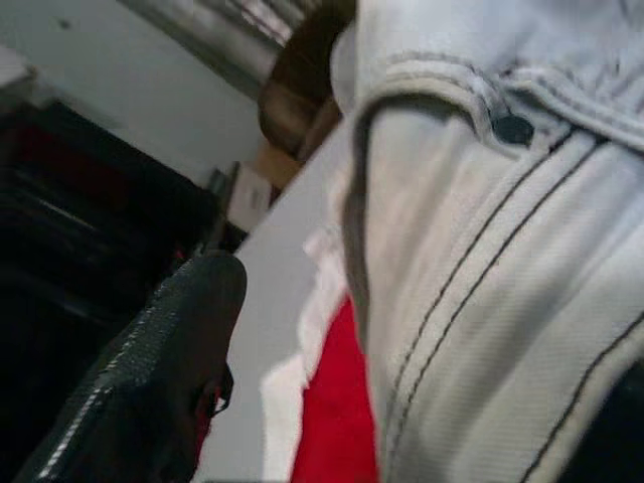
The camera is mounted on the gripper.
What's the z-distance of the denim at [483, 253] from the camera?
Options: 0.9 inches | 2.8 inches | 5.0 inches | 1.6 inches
2.8 inches
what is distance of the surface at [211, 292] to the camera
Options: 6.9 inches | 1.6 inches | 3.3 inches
3.3 inches
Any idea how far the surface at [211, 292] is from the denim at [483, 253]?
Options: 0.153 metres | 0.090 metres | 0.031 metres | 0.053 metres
0.053 metres
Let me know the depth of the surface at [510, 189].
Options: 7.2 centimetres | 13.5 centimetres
7.2 centimetres
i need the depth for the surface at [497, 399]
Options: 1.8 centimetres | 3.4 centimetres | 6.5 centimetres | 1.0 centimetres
6.5 centimetres
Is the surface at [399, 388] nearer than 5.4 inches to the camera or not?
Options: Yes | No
Yes
